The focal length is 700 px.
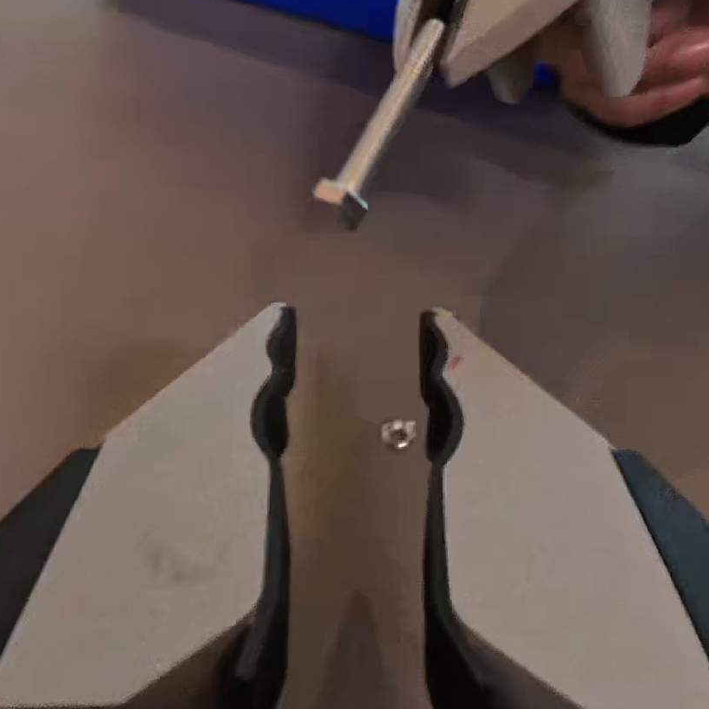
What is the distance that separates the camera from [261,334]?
0.394ft

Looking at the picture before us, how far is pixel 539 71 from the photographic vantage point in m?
0.331

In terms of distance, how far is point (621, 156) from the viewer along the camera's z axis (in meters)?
0.312

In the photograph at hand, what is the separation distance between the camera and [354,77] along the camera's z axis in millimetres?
343
